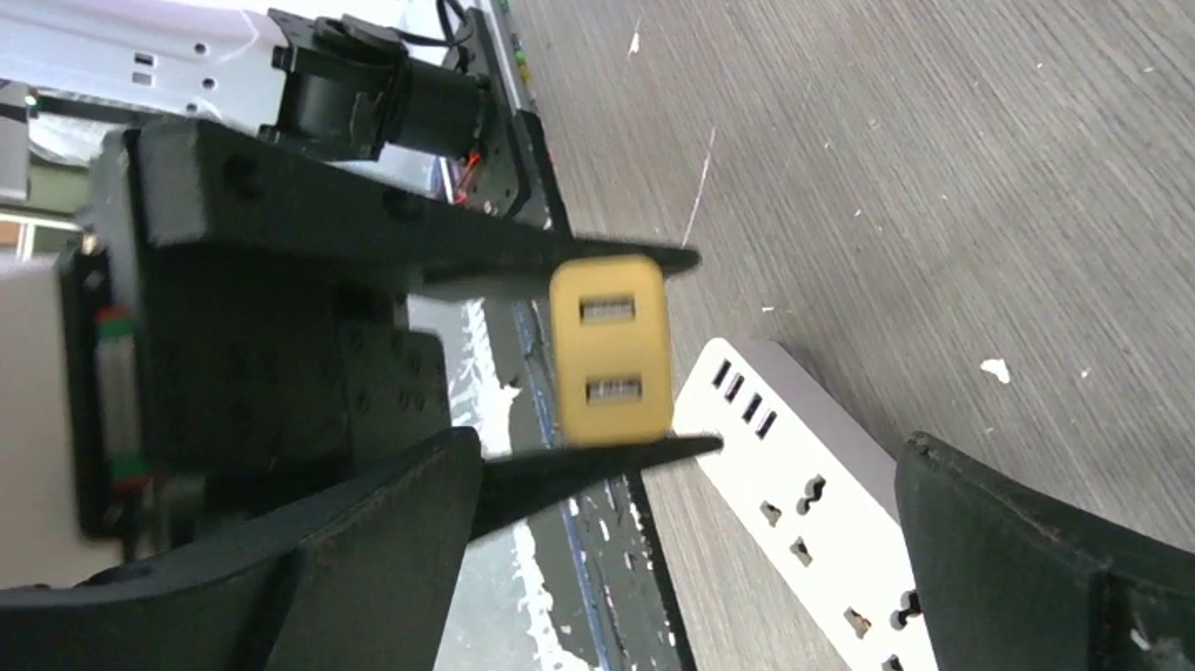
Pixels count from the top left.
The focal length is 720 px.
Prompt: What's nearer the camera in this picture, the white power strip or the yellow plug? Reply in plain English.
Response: The yellow plug is closer.

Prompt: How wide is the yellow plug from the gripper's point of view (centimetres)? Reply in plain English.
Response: Around 2.5 centimetres, I'd say.

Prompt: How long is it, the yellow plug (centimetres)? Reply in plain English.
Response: I'd guess 4.1 centimetres.

